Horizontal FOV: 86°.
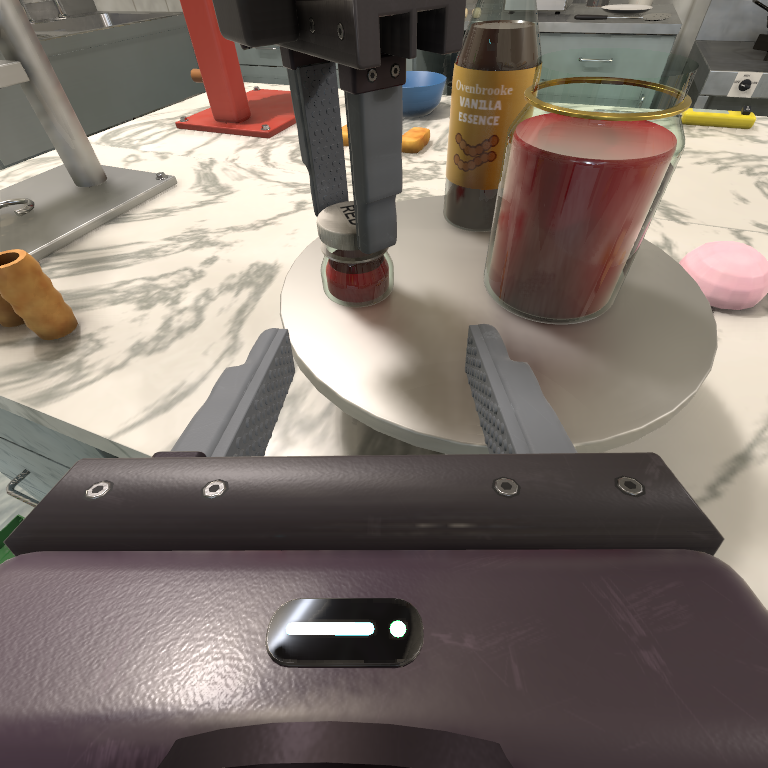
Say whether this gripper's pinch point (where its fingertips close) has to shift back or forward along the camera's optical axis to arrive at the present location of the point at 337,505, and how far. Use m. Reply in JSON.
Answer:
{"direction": "back", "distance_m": 0.095}

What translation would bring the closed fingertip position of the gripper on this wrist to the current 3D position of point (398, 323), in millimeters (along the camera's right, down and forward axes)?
(11, -22, 82)

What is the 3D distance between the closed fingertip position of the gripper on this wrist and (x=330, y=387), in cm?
5.7

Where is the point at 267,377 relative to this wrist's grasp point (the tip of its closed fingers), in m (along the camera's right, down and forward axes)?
(-0.035, 0.012, -0.031)

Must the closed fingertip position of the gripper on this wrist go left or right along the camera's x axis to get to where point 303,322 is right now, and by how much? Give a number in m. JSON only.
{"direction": "left", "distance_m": 0.046}

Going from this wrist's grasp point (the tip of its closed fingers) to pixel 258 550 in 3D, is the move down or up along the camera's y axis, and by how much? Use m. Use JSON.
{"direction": "down", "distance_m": 0.040}

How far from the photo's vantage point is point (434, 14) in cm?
14.7

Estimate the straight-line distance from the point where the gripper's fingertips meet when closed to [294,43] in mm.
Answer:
126

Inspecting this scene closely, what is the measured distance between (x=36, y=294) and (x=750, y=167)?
0.906 meters

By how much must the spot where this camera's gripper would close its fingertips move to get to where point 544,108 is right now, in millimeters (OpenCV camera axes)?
(71, -105, 15)

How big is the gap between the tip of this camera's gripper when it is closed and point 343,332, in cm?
8.3

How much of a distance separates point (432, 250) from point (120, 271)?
14.58 inches

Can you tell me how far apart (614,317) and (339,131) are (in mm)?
188

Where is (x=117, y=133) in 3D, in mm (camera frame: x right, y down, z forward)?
(-527, -496, 819)

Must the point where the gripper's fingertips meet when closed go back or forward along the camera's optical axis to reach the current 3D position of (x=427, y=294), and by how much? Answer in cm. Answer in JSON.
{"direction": "forward", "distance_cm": 10.1}

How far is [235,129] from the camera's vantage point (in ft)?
2.552

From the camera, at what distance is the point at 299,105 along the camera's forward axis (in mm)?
208

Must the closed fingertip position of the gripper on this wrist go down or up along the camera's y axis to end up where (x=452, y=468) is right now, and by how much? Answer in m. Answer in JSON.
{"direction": "down", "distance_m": 0.029}

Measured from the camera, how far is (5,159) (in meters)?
1.474

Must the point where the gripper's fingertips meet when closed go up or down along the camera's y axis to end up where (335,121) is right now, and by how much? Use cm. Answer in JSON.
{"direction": "up", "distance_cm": 12.5}
